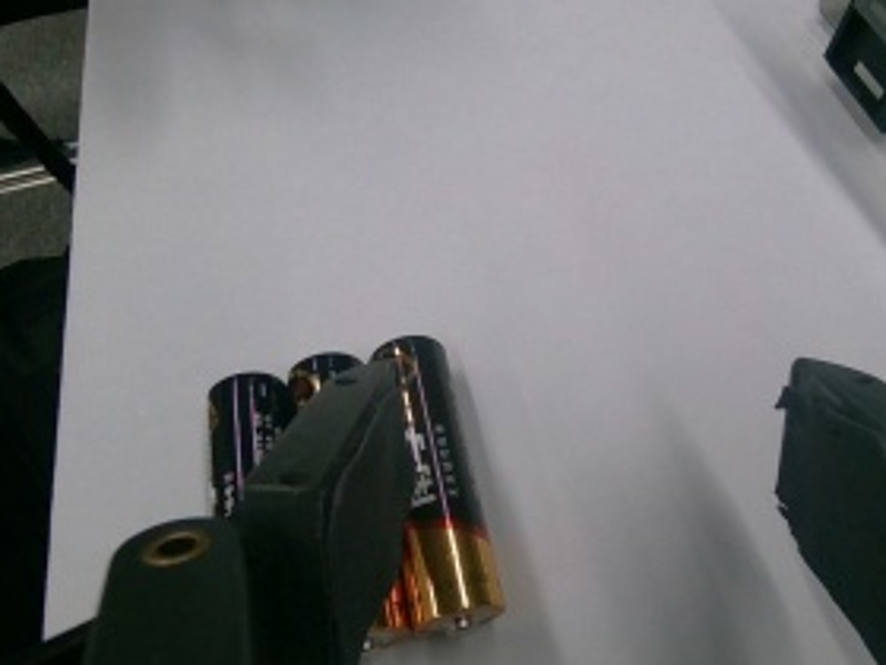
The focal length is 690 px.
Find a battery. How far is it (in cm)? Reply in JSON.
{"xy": [454, 584], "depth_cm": 10.2}
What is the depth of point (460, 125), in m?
0.170
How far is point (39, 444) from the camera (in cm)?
21.7
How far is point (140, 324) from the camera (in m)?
0.143
